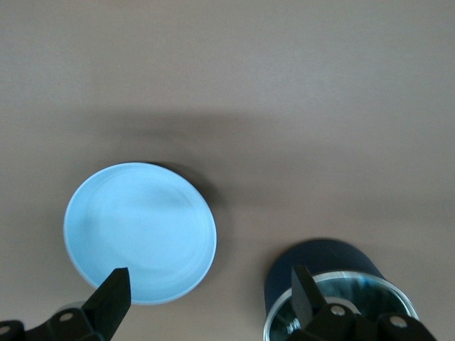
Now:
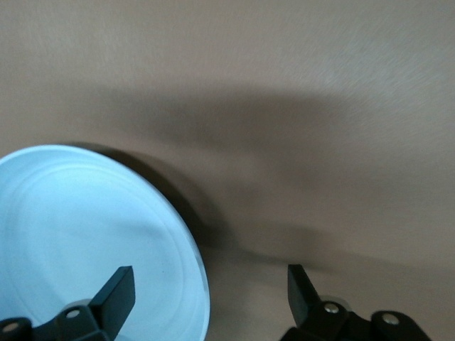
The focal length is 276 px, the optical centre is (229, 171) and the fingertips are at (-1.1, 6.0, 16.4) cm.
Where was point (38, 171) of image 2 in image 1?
[104, 182]
